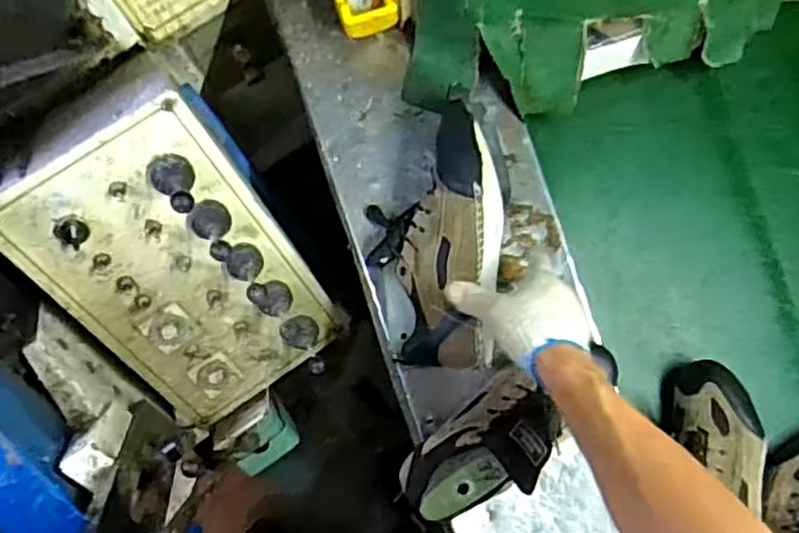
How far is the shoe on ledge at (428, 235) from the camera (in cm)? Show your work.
Edge pixels: (453, 101), (445, 366)
True size ≈ 28.1 cm
Size in the image = √((453 − 445)² + (366 − 101)²) = 265 px
Focal length ≈ 690 px
Distance from the camera = focal length × true size ÷ size in the image = 690 × 28.1 ÷ 265 = 73.2 cm
